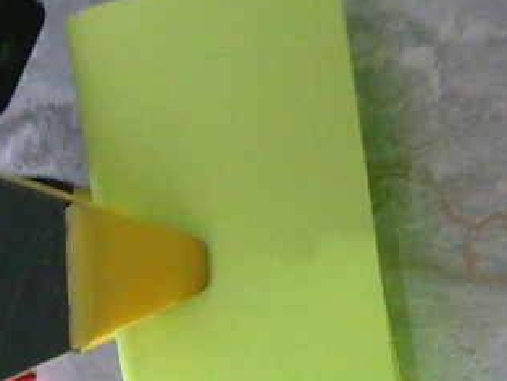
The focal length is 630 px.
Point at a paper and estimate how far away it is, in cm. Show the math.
Pixel: (218, 105)
Edges: (154, 318), (379, 281)
Size in pixels = √((379 - 154)² + (318 - 281)²) = 228 px
Physical size ≈ 6.3 cm
Distance = focal length · physical size / size in pixels = 630 · 6.3 / 228 = 17.4 cm
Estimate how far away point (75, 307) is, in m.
0.15
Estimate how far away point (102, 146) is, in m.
0.17
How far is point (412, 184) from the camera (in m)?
0.19
